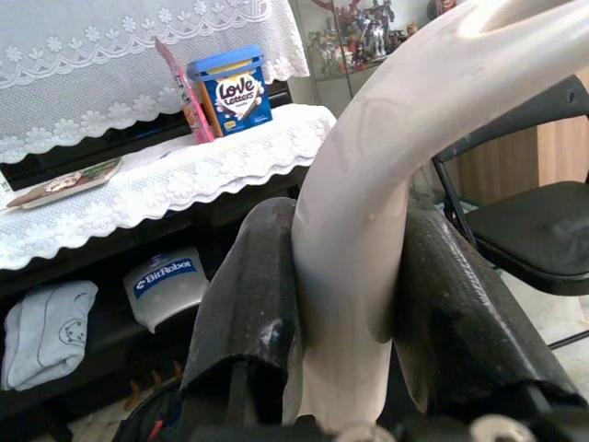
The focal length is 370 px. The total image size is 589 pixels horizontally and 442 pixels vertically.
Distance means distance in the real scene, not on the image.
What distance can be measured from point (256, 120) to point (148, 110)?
0.319 m

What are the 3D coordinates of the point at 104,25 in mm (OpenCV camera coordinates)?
(-462, -457, 879)

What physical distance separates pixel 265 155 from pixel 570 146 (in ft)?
3.398

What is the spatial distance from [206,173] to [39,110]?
48.3 centimetres

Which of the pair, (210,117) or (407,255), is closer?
(407,255)

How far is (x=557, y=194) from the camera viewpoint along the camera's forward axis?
887mm

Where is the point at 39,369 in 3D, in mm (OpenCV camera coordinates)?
(-492, 299, 694)

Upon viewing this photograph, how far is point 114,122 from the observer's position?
0.951m

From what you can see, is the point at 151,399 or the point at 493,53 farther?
the point at 151,399

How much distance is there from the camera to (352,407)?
3.43 inches

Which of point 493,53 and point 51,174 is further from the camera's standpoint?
point 51,174

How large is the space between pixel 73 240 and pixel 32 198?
110 millimetres

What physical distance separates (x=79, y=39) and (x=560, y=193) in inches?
48.38

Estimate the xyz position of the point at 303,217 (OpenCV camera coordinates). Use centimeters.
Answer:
(0.1, 0.1, 6.6)

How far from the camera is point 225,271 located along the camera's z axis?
6.6 cm

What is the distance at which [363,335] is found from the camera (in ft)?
0.241

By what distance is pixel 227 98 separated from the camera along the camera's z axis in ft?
2.717

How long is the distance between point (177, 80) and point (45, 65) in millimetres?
349

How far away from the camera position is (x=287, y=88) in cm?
105.2

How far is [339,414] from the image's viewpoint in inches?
3.44

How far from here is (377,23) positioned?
3.992 ft
